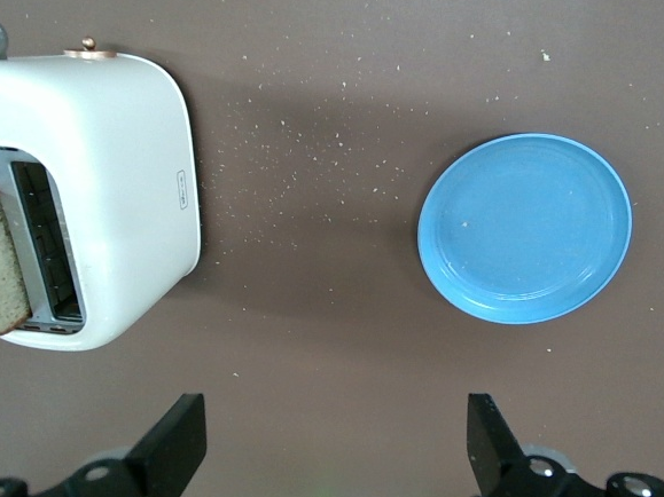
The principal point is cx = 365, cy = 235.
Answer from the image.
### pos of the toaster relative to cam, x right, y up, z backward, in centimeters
[-18.7, 3.9, -30.6]

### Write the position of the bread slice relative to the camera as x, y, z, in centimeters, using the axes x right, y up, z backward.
[-26.8, -5.1, -33.4]

